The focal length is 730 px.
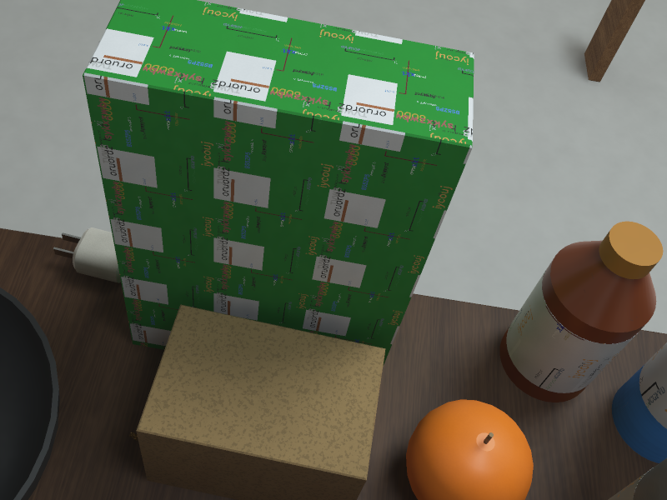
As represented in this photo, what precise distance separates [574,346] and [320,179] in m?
0.203

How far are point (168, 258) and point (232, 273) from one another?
0.114 feet

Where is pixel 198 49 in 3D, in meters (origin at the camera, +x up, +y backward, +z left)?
(0.085, -0.310, 0.057)

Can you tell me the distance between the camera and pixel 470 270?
1.448 m

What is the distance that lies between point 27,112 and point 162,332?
125.3 centimetres

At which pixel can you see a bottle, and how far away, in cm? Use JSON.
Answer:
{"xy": [582, 312], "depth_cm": 41.4}

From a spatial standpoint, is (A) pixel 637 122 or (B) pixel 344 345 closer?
(B) pixel 344 345

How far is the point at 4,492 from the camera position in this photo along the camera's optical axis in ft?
1.301

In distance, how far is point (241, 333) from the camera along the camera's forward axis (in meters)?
0.403

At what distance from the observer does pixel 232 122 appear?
30.4 centimetres

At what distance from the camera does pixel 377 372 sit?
400mm

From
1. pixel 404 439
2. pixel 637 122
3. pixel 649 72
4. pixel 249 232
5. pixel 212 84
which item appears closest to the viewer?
pixel 212 84

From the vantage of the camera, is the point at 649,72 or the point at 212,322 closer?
the point at 212,322

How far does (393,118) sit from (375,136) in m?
0.011

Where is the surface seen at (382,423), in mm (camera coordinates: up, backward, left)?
(-110, -466, -31)

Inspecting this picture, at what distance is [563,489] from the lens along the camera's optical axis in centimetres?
45.6

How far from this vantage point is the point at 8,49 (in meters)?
1.639

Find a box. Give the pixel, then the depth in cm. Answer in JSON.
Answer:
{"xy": [273, 166], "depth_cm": 32.2}

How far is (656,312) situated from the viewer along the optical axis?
56.98 inches
